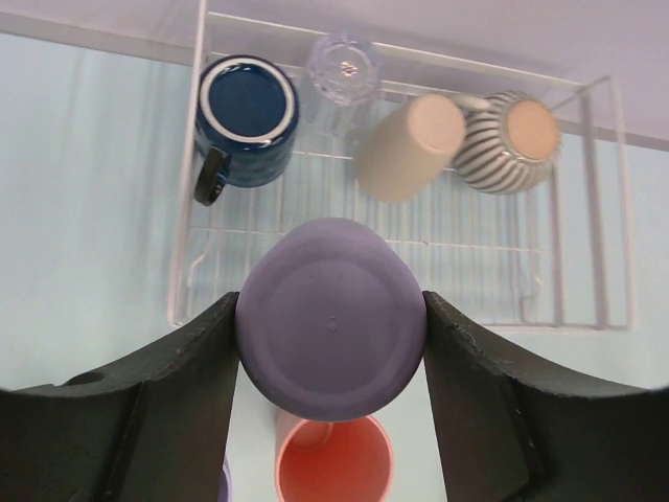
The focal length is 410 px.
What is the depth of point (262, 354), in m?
0.124
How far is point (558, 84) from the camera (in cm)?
42.8
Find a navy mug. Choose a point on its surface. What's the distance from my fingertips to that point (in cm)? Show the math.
Where the fingertips would meet: at (332, 302), depth ≈ 14.9 cm
Navy mug: at (248, 110), depth ≈ 31.3 cm
Ahead = object depth - fingertip depth = 31.3 - 14.9 = 16.4 cm
Right of the fingertips ≈ -6.7 cm
Down from the fingertips ≈ -12.8 cm
Total distance = √(ahead² + right² + down²) = √(16.4² + (-6.7)² + (-12.8)²) = 21.9 cm
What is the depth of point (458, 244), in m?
0.485
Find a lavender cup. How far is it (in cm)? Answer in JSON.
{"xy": [333, 310], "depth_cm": 12.3}
